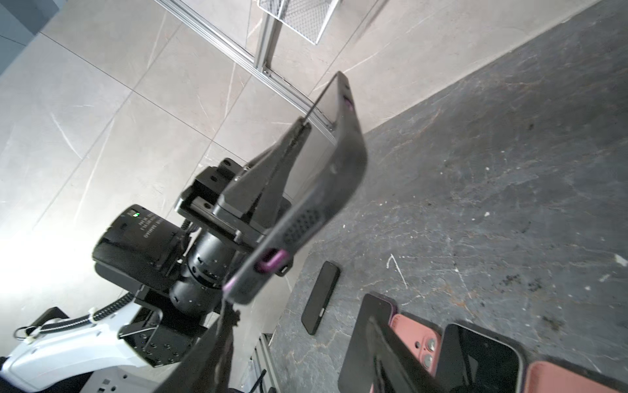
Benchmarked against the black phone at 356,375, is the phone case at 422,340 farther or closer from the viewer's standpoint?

closer

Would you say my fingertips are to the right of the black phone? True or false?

false

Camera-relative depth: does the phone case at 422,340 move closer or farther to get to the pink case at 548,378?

farther

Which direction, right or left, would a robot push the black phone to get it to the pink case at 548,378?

right

